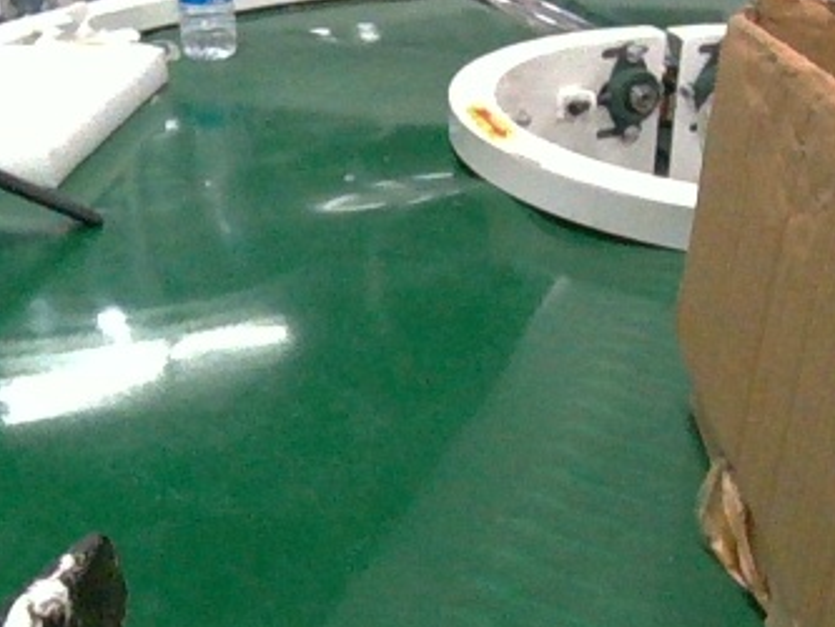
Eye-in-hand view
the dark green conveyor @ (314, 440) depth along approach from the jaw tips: 326 millimeters
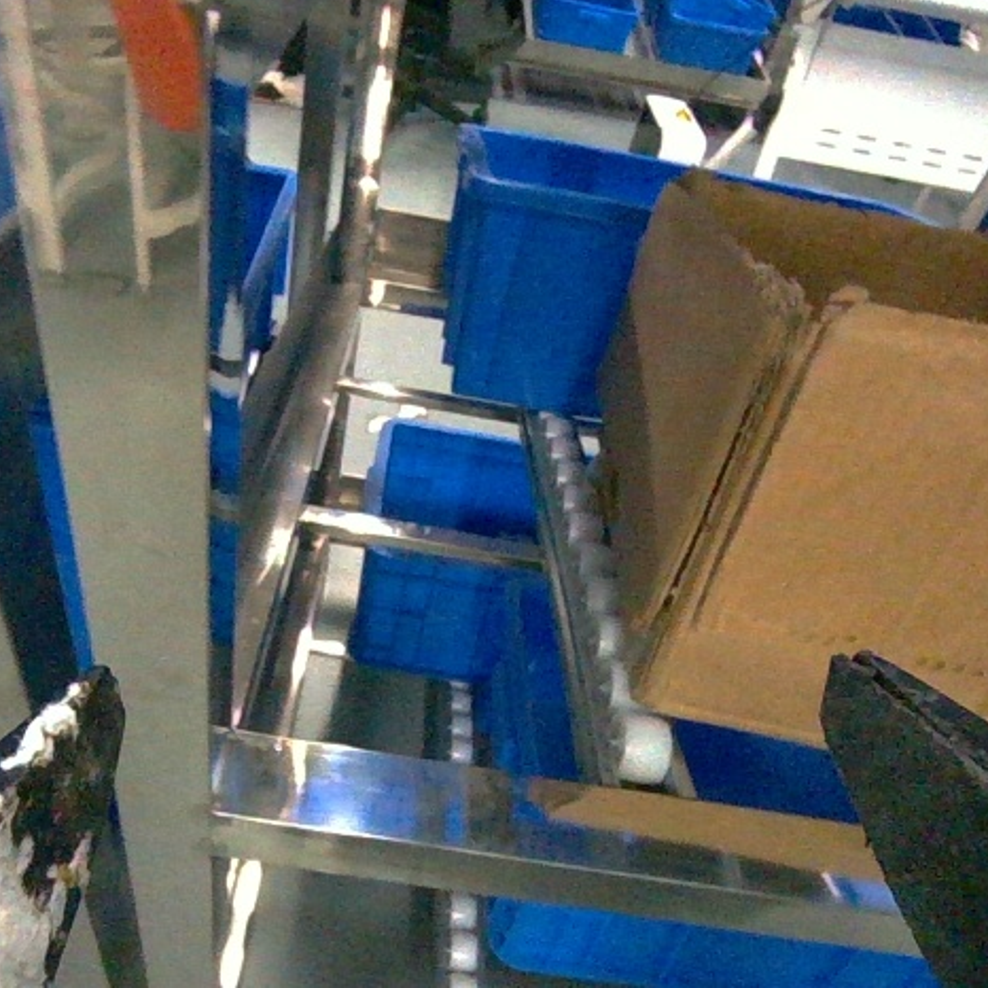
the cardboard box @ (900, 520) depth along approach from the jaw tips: 205 millimeters
